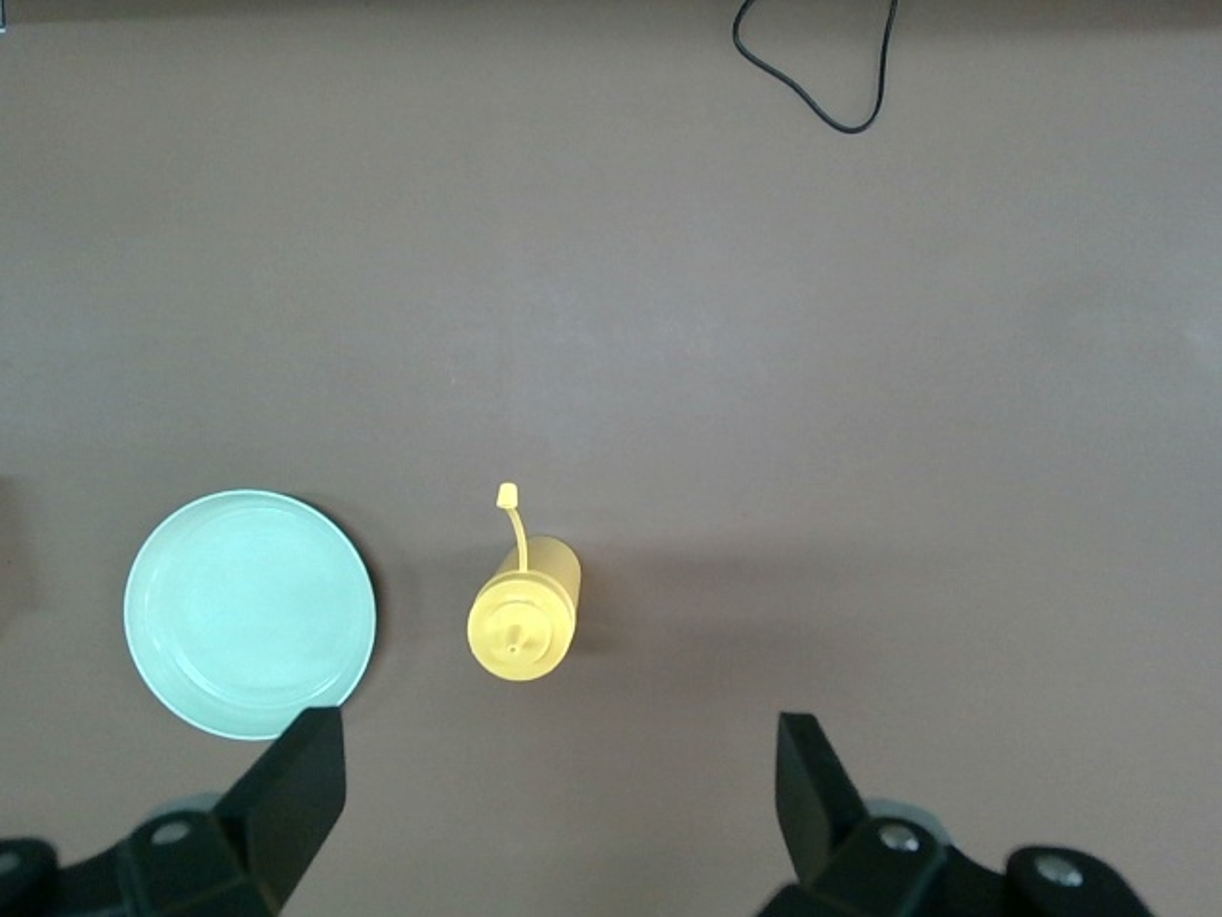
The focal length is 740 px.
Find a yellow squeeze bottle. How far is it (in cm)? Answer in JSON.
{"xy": [524, 612], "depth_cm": 42.6}
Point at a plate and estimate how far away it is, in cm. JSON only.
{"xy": [249, 602], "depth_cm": 59.2}
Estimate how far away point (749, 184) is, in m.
0.58
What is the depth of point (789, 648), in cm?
59.8
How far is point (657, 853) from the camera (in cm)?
60.6
